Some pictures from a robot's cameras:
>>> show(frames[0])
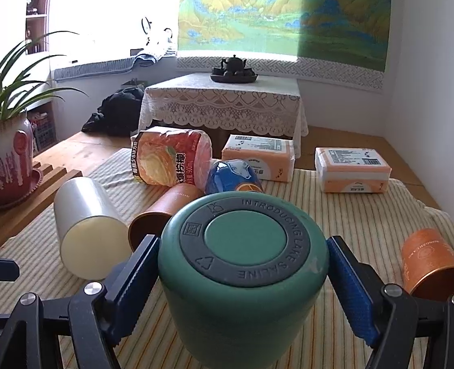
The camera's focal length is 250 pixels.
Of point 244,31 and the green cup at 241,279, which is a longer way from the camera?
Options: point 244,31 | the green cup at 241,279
point 244,31
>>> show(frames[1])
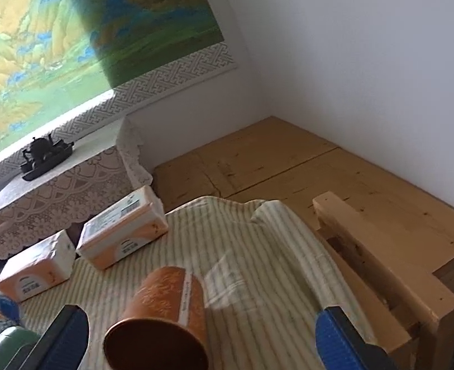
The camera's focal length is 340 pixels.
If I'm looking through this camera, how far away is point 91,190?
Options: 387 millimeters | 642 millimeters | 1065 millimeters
1065 millimeters
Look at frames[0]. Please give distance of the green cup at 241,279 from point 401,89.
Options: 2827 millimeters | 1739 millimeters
1739 millimeters
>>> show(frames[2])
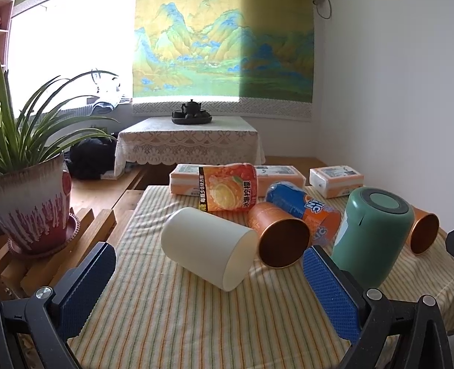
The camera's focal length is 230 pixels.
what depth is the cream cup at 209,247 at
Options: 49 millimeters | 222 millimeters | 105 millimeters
222 millimeters
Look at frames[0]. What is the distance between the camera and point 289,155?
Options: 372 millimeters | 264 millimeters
372 millimeters
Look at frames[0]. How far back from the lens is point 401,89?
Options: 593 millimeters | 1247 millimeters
1247 millimeters
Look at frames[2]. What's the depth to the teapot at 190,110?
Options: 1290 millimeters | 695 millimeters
1290 millimeters
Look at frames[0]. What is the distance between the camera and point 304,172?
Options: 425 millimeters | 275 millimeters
425 millimeters
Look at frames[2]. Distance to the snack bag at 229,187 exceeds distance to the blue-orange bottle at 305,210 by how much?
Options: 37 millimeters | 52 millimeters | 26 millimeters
52 millimeters
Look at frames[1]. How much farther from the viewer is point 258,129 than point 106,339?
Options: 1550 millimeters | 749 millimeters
1550 millimeters
